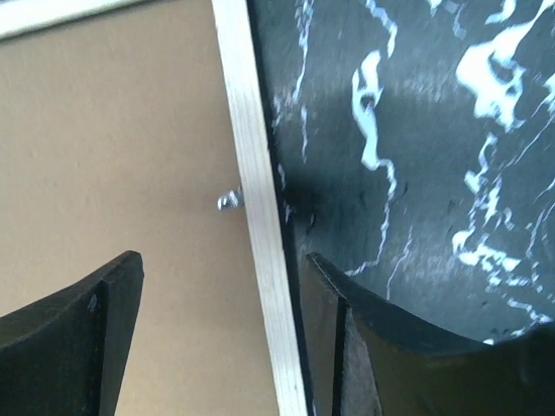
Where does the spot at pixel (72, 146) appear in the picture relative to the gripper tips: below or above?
above
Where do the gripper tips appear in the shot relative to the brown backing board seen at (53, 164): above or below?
below
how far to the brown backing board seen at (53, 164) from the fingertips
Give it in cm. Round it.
roughly 14 cm
